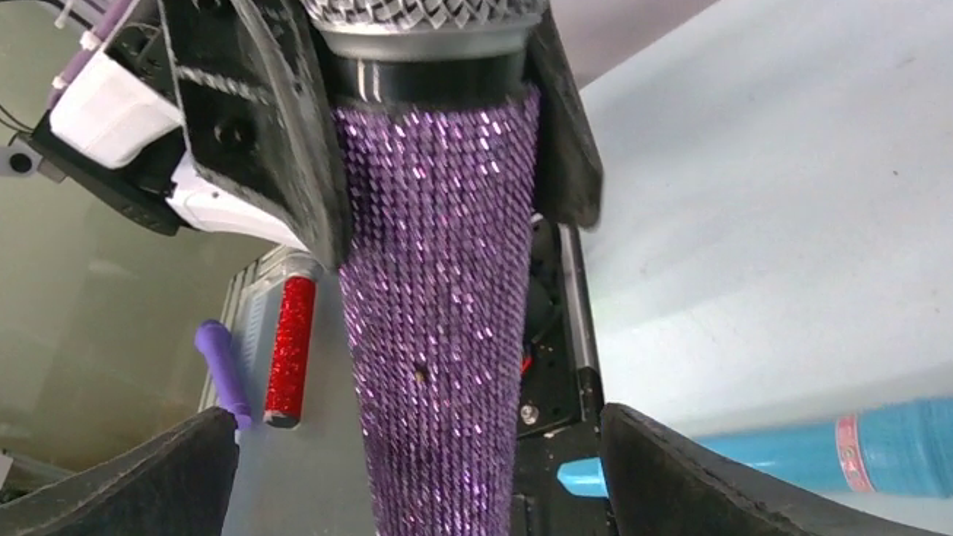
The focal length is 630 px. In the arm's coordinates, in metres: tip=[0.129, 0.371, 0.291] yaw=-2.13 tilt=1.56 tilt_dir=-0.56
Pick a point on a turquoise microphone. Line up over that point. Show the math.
Turquoise microphone: at (912, 446)
Where the gripper would land: (417, 415)
Gap right in the image ≈ 0.090 m
Gap up in the image ≈ 0.055 m, ignoring height (the point only appears below the landing spot because of the viewpoint)
Image right, in the arm's axes = (cos(yaw), sin(yaw)) = (cos(-2.13), sin(-2.13)) = (-0.531, -0.848)
Image up, in the arm's axes = (-sin(yaw), cos(yaw)) = (0.848, -0.531)
Move = gap right × image right + gap up × image up = 0.090 × (-0.531, -0.848) + 0.055 × (0.848, -0.531) = (-0.001, -0.106) m
New position = tip + move = (0.129, 0.371) + (-0.001, -0.106) = (0.128, 0.265) m
Length of the move = √((-0.001)² + (-0.106)²) = 0.106 m
Already lined up (within 0.02 m)? 0.106 ≥ 0.02, so no
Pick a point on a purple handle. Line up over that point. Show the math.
Purple handle: at (437, 428)
Where the gripper would land: (417, 415)
Gap right in the image ≈ 0.009 m
Gap up in the image ≈ -0.009 m
Image right, in the arm's axes = (cos(yaw), sin(yaw)) = (cos(-2.13), sin(-2.13)) = (-0.531, -0.848)
Image up, in the arm's axes = (-sin(yaw), cos(yaw)) = (0.848, -0.531)
Move = gap right × image right + gap up × image up = 0.009 × (-0.531, -0.848) + (-0.009) × (0.848, -0.531) = (-0.012, -0.003) m
New position = tip + move = (0.129, 0.371) + (-0.012, -0.003) = (0.117, 0.368) m
Length of the move = √((-0.012)² + (-0.003)²) = 0.012 m
Already lined up (within 0.02 m)? 0.012 < 0.02, so yes
